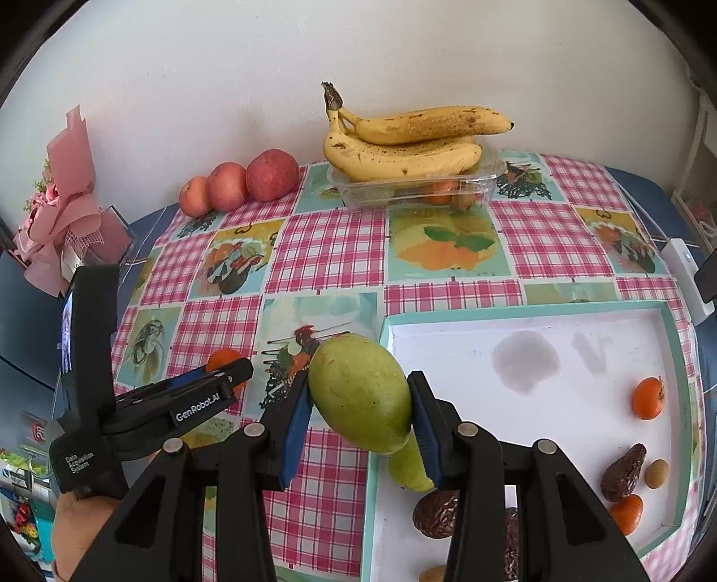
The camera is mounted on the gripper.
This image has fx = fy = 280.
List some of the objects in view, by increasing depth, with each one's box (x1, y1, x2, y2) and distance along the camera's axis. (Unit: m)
green fruit: [308, 334, 411, 454], 0.096 m
dried brown date: [412, 490, 458, 539], 0.125 m
green fruit: [388, 430, 434, 492], 0.141 m
clear plastic container: [327, 140, 506, 210], 0.227 m
yellow banana: [324, 83, 514, 145], 0.231 m
small orange tomato: [422, 180, 459, 205], 0.243 m
yellow banana: [323, 97, 481, 181], 0.243 m
red peach: [246, 149, 299, 202], 0.327 m
red peach: [207, 162, 249, 212], 0.345 m
red peach: [179, 176, 212, 218], 0.371 m

